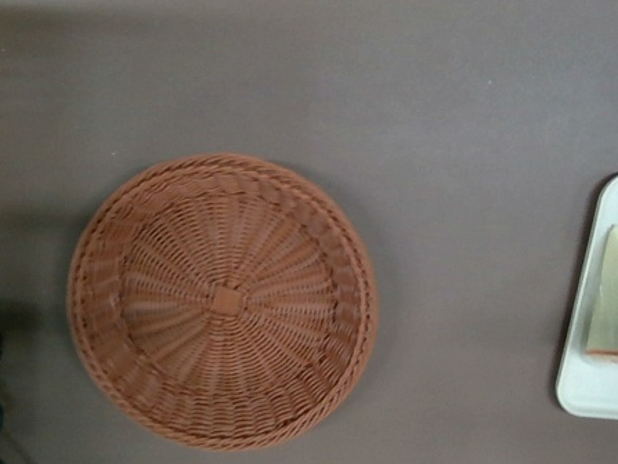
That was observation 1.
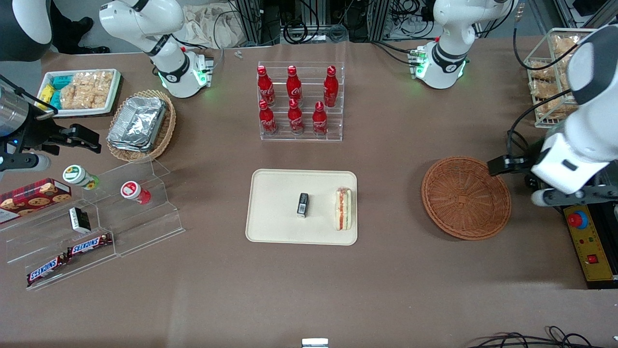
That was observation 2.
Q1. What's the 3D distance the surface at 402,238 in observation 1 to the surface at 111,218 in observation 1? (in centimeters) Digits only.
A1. 28.5

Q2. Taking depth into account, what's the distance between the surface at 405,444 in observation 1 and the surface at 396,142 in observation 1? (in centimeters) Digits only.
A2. 33.0

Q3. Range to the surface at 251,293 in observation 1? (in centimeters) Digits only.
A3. 54.6

